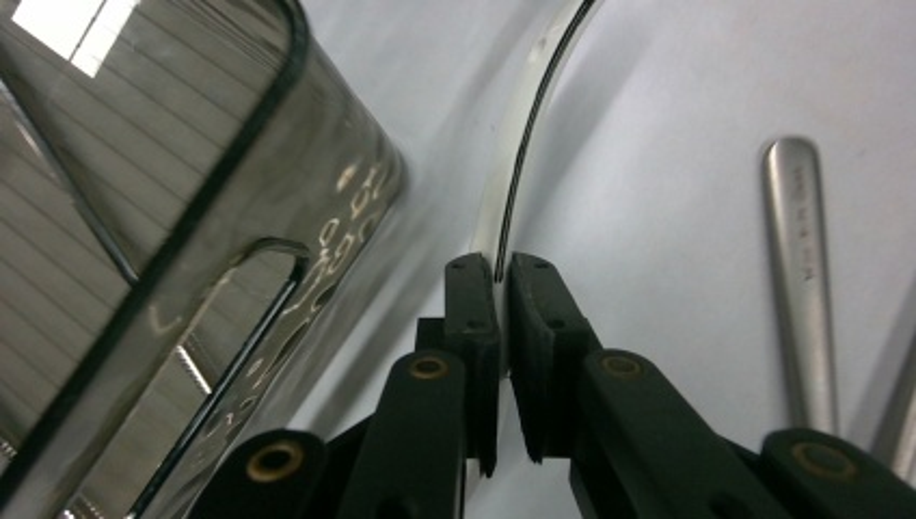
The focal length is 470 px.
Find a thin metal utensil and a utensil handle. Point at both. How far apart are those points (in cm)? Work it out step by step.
Thin metal utensil: pixel (519, 139), depth ≈ 13.3 cm
Utensil handle: pixel (802, 282), depth ≈ 12.3 cm
Gap in the image plane ≈ 8.4 cm
Depth gap = 13.3 − 12.3 = 1.0 cm
Total distance = √(gap in the image plane² + depth gap²) = √(8.4² + 1.0²) = 8.5 cm
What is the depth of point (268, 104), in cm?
6.4
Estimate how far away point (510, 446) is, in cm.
12.5
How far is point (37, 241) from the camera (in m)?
0.152
